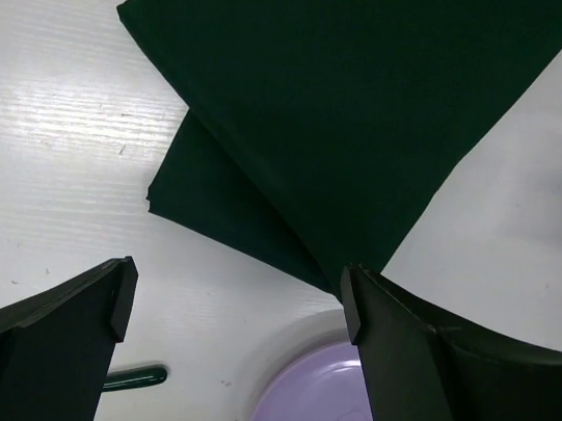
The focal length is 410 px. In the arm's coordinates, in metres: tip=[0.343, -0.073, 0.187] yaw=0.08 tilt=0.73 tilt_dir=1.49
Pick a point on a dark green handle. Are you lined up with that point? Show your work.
Dark green handle: at (146, 376)
Going straight down, the gripper lands at: (214, 210)
Gap right in the image ~ -0.056 m
Gap up in the image ~ -0.138 m
Image right, in the arm's axes = (cos(yaw), sin(yaw)) = (cos(0.08), sin(0.08)) = (0.997, 0.080)
Image up, in the arm's axes = (-sin(yaw), cos(yaw)) = (-0.080, 0.997)
Move = gap right * image right + gap up * image up = -0.056 * (0.997, 0.080) + (-0.138) * (-0.080, 0.997) = (-0.045, -0.142) m
Goal = tip + move = (0.343, -0.073) + (-0.045, -0.142) = (0.298, -0.215) m
Length of the move = sqrt((-0.045)**2 + (-0.142)**2) = 0.149 m
Lined up (within 0.02 m)? 0.149 >= 0.02, so no
